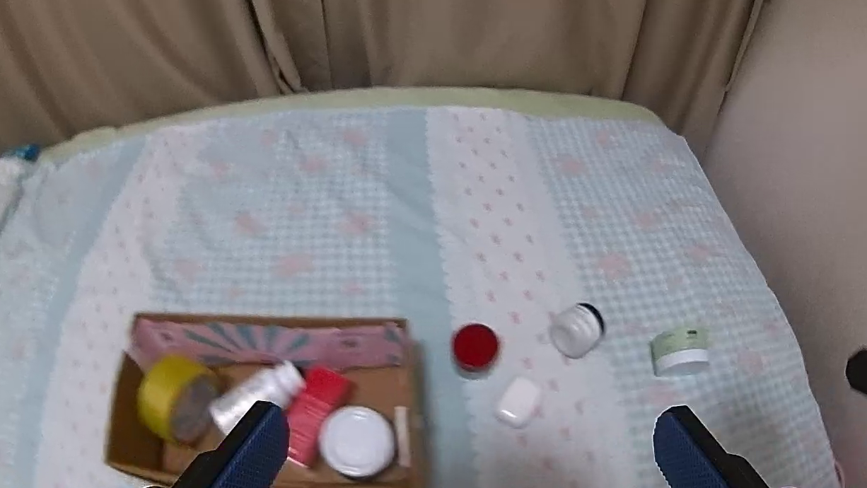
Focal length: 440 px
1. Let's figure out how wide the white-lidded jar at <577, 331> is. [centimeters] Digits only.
6.4
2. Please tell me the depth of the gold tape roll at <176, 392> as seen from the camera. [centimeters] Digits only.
33.8
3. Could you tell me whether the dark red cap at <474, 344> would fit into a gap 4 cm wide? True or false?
false
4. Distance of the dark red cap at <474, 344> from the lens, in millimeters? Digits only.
466
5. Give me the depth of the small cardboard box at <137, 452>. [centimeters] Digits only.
32.8
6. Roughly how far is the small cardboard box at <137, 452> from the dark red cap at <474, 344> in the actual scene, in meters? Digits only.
0.392
